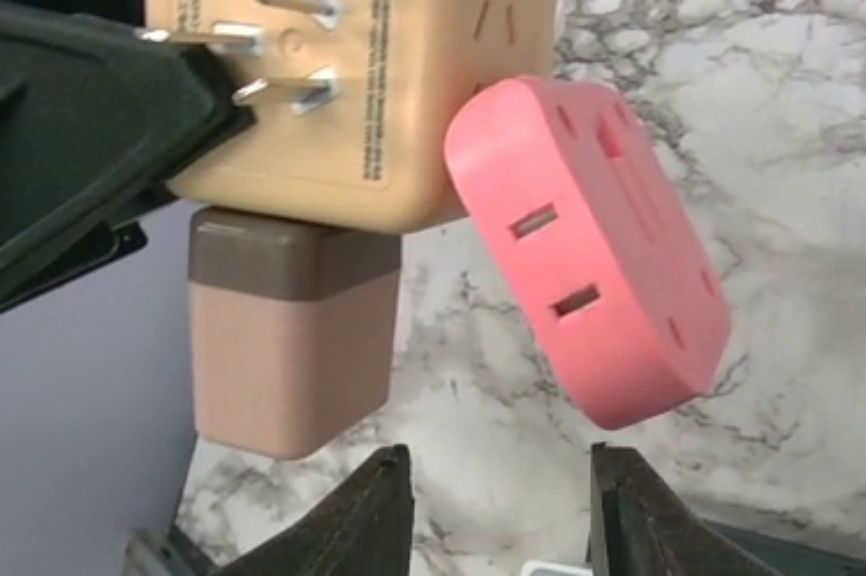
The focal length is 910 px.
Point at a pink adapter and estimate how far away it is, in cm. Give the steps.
Position in the image: (568, 195)
Endpoints: (509, 80), (677, 404)
Apparent size = √((677 − 509)² + (404 − 80)²) = 365 px
True size ≈ 5.1 cm
Distance = focal length × true size / apparent size = 910 × 5.1 / 365 = 12.7 cm
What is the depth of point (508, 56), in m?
0.154
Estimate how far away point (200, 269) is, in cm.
16.1
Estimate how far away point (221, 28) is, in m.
0.145
